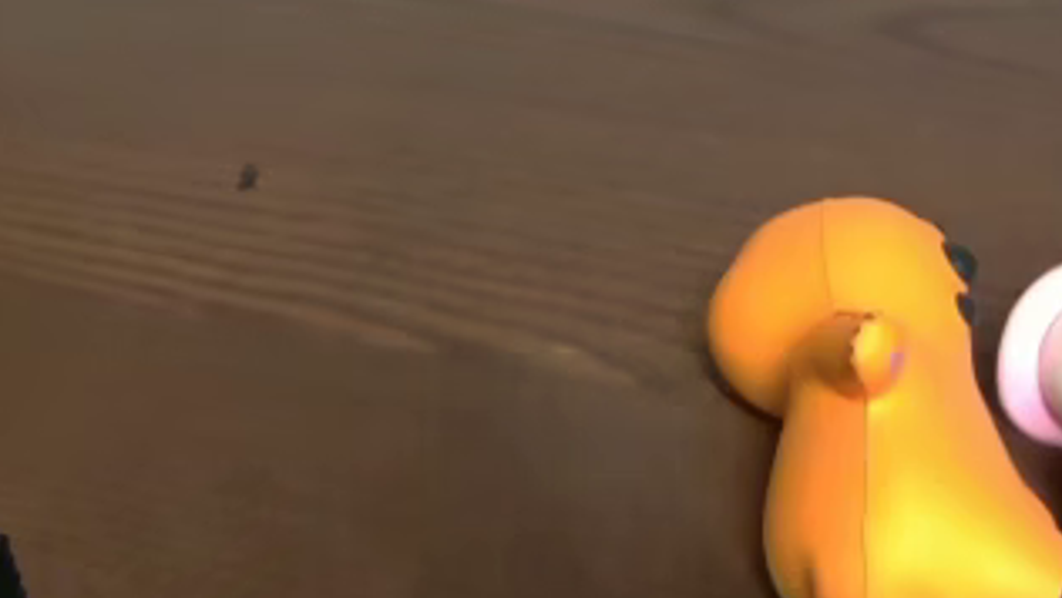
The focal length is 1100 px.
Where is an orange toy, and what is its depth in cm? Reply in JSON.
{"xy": [922, 556], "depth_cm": 22.3}
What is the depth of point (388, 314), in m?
0.349
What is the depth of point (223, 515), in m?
0.286
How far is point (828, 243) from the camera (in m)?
0.282
